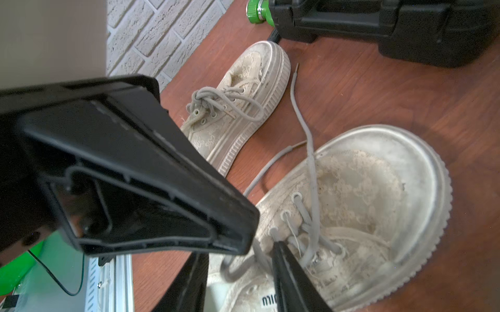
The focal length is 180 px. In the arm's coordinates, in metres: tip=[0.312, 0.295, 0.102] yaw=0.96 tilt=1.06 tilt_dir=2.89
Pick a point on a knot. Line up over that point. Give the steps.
Knot: at (201, 98)
Spot straight below the gripper: (268, 253)
Error right in the picture ≈ -0.070 m
Error up in the picture ≈ 0.155 m
Picture right, in the arm's axes = (cos(yaw), sin(yaw)) = (cos(0.96), sin(0.96)) = (0.574, 0.819)
Picture up, in the arm's axes = (-sin(yaw), cos(yaw)) = (-0.819, 0.574)
Move = error right × picture right + error up × picture up = -0.070 × (0.574, 0.819) + 0.155 × (-0.819, 0.574) = (-0.167, 0.032) m
New position = tip + move = (0.312, 0.295) + (-0.167, 0.032) = (0.145, 0.327) m
Distance to move = √((-0.167)² + 0.032²) = 0.170 m
Lined up to begin with (within 0.02 m)? 0.170 ≥ 0.02, so no
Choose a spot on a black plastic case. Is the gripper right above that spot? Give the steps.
Black plastic case: at (406, 32)
Spot straight below the gripper: (268, 253)
Error right in the picture ≈ 0.127 m
Error up in the picture ≈ 0.155 m
Picture right, in the arm's axes = (cos(yaw), sin(yaw)) = (cos(0.96), sin(0.96)) = (0.574, 0.819)
Picture up, in the arm's axes = (-sin(yaw), cos(yaw)) = (-0.819, 0.574)
Move = error right × picture right + error up × picture up = 0.127 × (0.574, 0.819) + 0.155 × (-0.819, 0.574) = (-0.054, 0.193) m
New position = tip + move = (0.312, 0.295) + (-0.054, 0.193) = (0.258, 0.488) m
Distance to move = √((-0.054)² + 0.193²) = 0.200 m
Lined up (within 0.02 m)? 0.200 ≥ 0.02, so no
